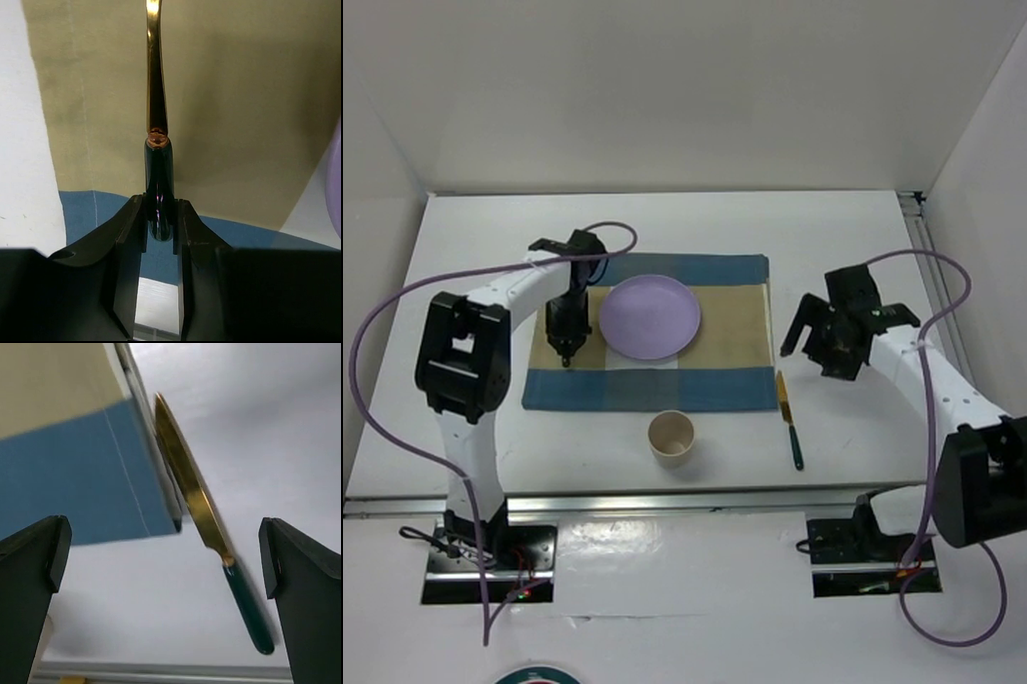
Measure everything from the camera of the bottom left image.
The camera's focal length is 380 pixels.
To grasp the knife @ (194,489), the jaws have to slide right.
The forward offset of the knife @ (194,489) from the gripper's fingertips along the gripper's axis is 2.6 in.
